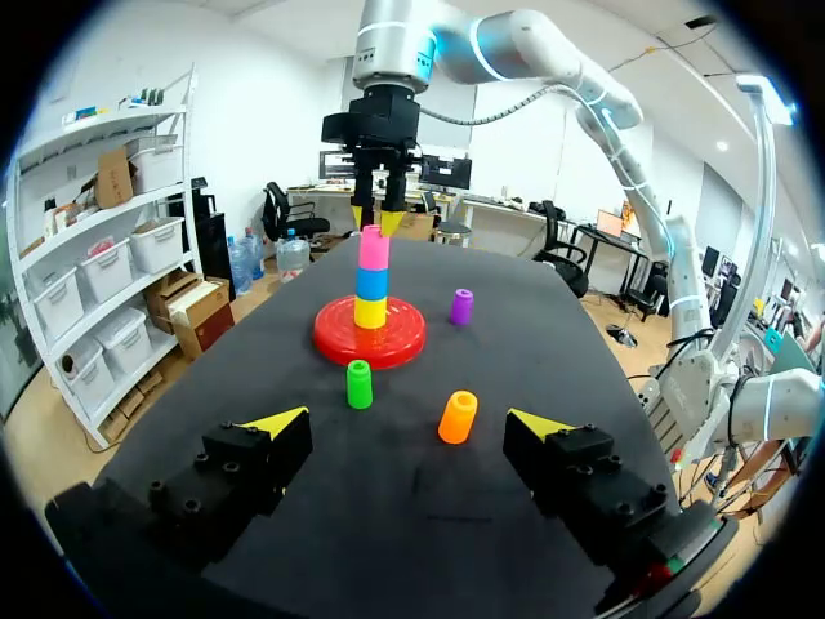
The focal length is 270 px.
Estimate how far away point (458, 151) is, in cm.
281.5
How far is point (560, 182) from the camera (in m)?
2.688
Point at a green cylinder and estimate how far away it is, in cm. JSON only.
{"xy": [359, 377], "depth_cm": 27.2}
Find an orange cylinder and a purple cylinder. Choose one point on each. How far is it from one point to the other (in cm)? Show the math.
Orange cylinder: pixel (462, 405), depth ≈ 24.4 cm
Purple cylinder: pixel (462, 302), depth ≈ 46.2 cm
Offset in the image plane ≈ 11.1 cm
Depth offset = 46.2 - 24.4 = 21.8 cm
Straight-line distance = √(offset in the image plane² + depth offset²) = √(11.1² + 21.8²) = 24.5 cm
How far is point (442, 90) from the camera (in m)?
2.489
